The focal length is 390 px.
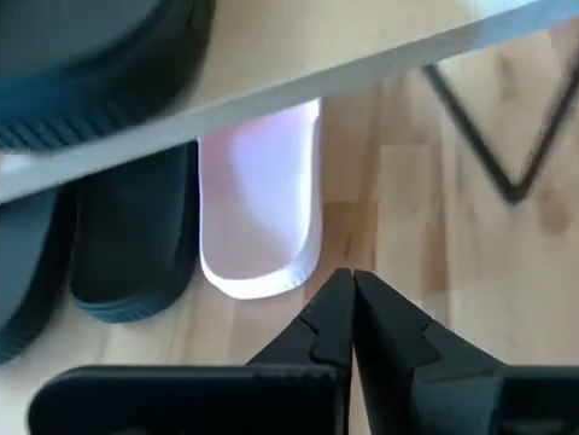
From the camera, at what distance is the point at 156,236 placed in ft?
0.860

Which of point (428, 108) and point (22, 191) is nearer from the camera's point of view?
point (22, 191)

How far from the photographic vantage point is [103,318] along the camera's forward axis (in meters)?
0.245

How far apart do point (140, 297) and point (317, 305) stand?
0.190 meters

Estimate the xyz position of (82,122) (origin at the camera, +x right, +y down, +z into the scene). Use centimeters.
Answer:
(-5.7, -2.6, 11.3)

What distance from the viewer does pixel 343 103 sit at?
324mm

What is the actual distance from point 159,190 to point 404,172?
0.568ft

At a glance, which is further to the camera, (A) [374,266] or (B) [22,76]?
(A) [374,266]

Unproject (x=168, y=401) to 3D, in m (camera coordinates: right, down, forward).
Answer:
(-0.011, 0.016, 0.035)

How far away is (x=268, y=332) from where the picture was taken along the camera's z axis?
242mm

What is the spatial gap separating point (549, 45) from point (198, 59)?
0.309 metres

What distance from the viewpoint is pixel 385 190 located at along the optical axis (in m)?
0.273

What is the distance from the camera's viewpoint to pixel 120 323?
0.889ft

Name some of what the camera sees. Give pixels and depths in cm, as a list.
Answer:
- matte black slide [132,236]: 26.6 cm

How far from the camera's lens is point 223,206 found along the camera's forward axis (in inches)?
10.37

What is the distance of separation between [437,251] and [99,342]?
9.02 inches

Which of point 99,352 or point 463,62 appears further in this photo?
point 463,62

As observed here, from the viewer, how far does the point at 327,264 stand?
25.6 centimetres
